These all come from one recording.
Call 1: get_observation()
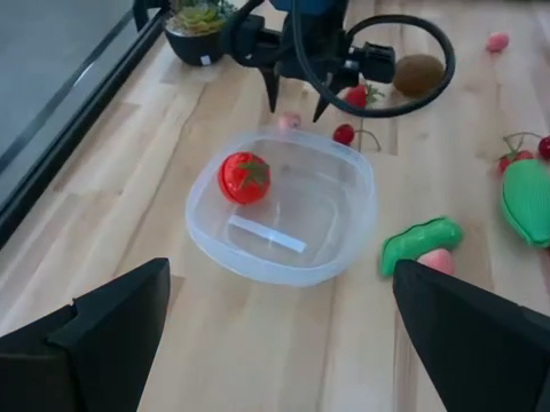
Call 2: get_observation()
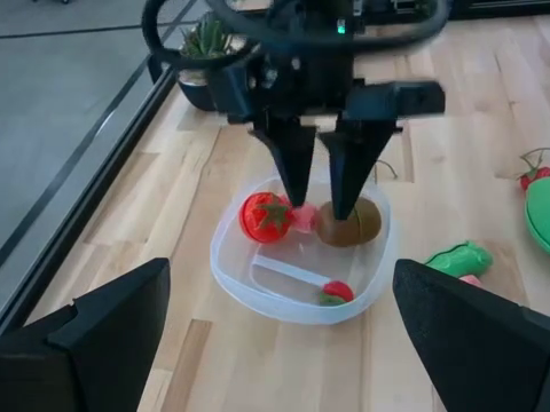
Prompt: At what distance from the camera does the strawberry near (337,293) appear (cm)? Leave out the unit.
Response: 33.8

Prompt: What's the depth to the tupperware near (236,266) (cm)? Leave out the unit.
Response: 39.8

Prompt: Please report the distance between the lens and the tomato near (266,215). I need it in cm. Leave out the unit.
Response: 38.0

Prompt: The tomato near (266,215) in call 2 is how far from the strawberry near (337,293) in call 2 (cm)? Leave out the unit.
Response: 10.4

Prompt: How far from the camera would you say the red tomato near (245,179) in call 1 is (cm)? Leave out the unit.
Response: 37.1

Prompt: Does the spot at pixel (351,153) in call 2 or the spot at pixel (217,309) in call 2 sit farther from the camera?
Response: spot at pixel (217,309) in call 2

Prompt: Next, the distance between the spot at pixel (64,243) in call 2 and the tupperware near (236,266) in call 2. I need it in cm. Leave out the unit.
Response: 21.8

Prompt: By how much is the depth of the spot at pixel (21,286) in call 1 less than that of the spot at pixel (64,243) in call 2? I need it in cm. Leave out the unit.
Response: 8.4

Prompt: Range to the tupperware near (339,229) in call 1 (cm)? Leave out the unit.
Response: 38.8

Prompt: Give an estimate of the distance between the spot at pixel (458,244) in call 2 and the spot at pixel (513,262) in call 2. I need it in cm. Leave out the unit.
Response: 5.6

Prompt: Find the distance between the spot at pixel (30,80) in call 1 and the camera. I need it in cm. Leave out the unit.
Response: 210.9

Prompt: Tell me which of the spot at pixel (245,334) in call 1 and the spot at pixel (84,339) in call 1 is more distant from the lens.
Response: spot at pixel (245,334) in call 1

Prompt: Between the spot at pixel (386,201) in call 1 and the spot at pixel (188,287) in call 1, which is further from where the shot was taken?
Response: spot at pixel (386,201) in call 1

